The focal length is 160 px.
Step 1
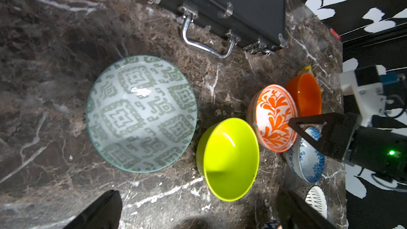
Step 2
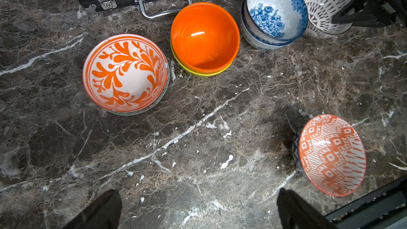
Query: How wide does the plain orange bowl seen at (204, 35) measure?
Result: 11.0 centimeters
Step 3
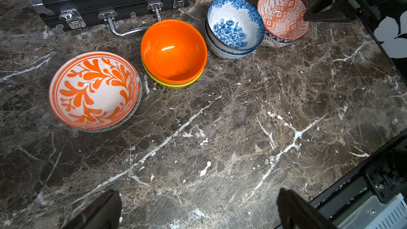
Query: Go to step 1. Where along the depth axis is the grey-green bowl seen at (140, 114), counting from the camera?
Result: Maybe 21.6 centimeters.
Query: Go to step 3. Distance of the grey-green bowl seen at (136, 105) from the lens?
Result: The grey-green bowl seen at (136, 105) sits about 23.9 centimeters away.
